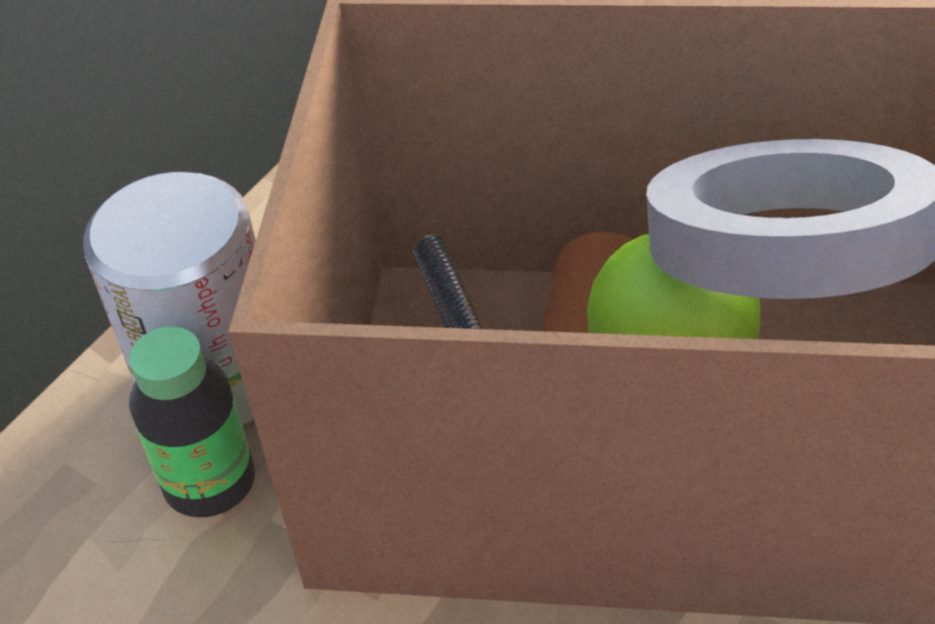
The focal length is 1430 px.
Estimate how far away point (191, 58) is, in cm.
121.0
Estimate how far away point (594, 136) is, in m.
0.67
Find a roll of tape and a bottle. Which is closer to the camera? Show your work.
Roll of tape: pixel (795, 244), depth ~ 50.0 cm
Bottle: pixel (188, 424), depth ~ 61.0 cm
Comparison: 50.0 < 61.0
Closer to the camera: roll of tape
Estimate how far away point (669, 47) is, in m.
0.63
